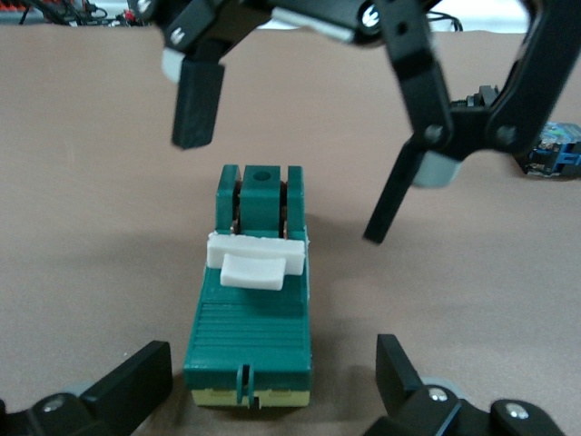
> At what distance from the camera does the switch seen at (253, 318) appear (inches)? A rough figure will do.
5 in or so.
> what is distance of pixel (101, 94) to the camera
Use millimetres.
377 mm from the camera.
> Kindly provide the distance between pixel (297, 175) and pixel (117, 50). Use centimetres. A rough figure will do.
Roughly 47 cm.
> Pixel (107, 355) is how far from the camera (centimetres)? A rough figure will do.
It's roughly 15 cm from the lens.
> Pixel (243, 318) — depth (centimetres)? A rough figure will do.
Roughly 13 cm from the viewpoint.
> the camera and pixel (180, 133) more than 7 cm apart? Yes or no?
yes
